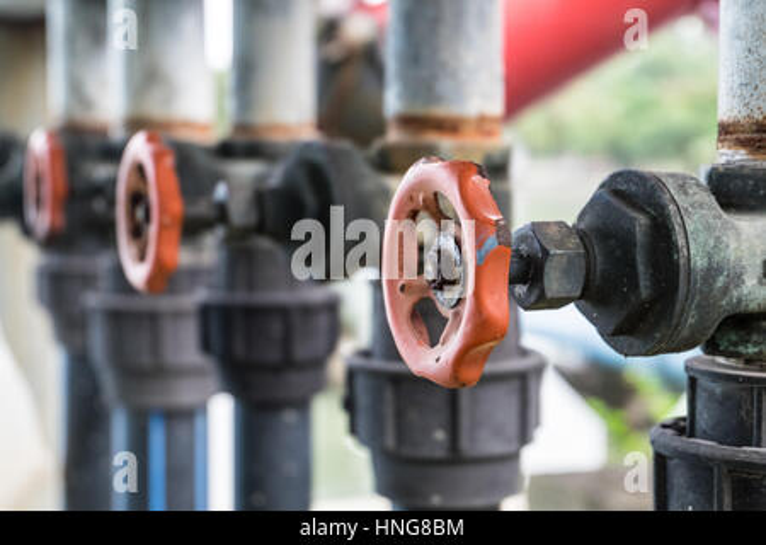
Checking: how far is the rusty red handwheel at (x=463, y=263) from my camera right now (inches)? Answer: 18 inches
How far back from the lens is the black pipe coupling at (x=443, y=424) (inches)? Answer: 24 inches
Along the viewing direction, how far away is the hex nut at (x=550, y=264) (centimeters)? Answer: 46 centimeters
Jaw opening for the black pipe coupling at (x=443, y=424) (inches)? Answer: 3 inches
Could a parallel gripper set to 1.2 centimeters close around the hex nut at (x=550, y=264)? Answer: no
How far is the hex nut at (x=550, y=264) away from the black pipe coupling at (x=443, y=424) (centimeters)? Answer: 17 centimeters
